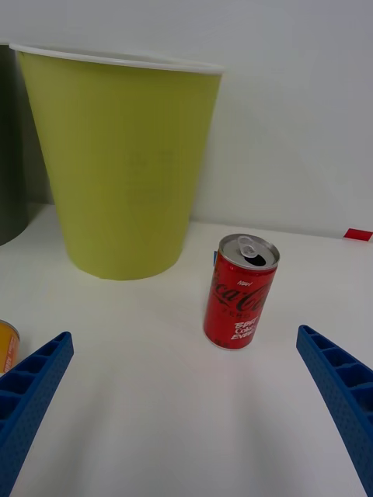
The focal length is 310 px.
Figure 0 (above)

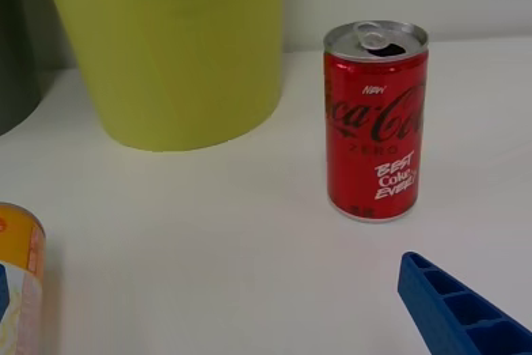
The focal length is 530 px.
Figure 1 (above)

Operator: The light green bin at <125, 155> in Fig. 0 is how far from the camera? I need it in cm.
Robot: 27.3
